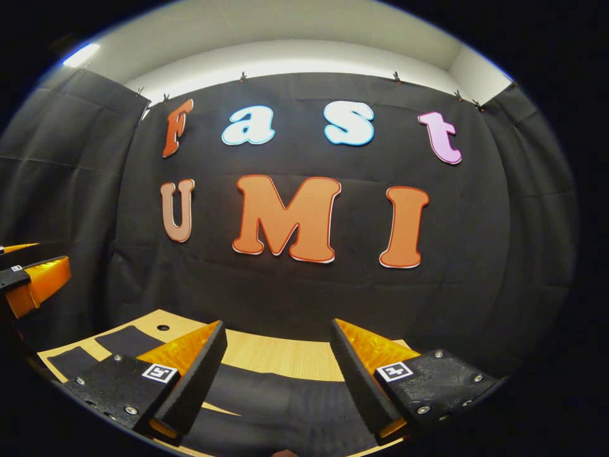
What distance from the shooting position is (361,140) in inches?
25.44

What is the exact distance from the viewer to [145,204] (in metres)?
0.752

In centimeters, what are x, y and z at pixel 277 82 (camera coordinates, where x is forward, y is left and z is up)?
(67.6, 8.4, 72.7)

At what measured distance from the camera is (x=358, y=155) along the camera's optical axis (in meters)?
0.659

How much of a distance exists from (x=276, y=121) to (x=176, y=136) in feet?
1.611

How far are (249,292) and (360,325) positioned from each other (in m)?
0.453

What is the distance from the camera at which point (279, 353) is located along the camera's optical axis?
600 millimetres

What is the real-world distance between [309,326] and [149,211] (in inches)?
35.87

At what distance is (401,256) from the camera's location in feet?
2.140

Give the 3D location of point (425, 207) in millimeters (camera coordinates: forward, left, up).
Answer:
(641, -442, 85)

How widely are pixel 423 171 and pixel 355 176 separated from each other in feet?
0.887

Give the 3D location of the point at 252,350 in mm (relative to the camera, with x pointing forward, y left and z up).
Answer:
(592, 167, -496)

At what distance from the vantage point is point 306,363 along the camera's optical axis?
54.1cm

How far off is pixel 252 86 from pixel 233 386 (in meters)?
1.252

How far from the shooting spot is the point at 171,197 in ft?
2.355

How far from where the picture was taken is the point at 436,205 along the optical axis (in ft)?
2.090

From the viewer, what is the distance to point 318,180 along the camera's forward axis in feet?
2.216

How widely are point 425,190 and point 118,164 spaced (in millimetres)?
1433
